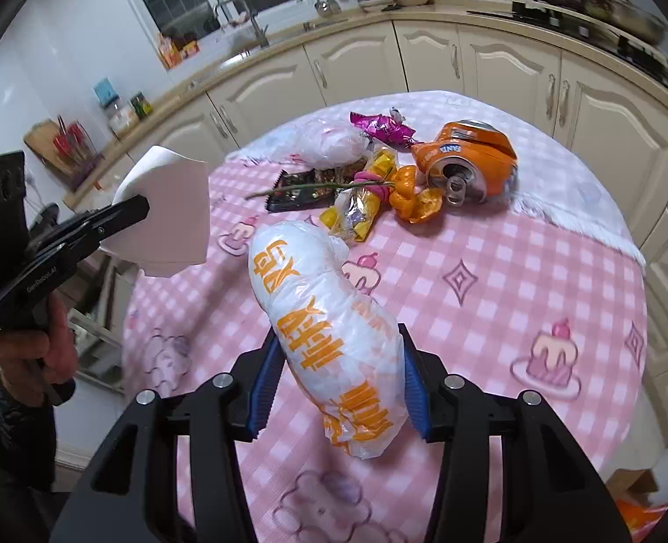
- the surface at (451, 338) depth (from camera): 15.7 centimeters
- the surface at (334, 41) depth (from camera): 83.0 centimeters
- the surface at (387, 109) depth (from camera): 33.5 centimeters
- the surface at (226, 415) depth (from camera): 6.7 centimeters
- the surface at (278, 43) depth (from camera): 77.5 centimeters
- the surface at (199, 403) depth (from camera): 6.7 centimeters
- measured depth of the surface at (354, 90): 103.2 centimeters
